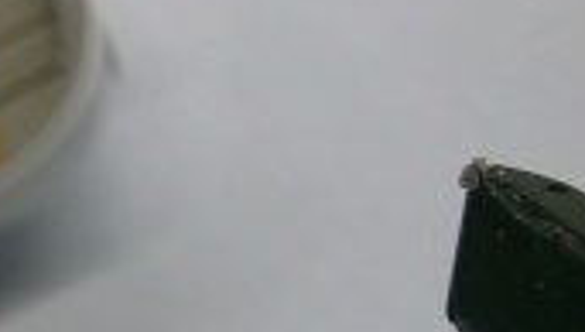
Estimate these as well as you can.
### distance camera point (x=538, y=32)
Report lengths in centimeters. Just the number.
29.7

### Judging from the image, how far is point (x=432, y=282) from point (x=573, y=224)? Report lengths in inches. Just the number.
5.4

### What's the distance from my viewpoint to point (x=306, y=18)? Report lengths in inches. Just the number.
10.7

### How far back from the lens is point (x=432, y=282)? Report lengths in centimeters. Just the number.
22.7

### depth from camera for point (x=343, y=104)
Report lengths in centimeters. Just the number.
25.5

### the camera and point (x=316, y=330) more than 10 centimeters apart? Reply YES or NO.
YES

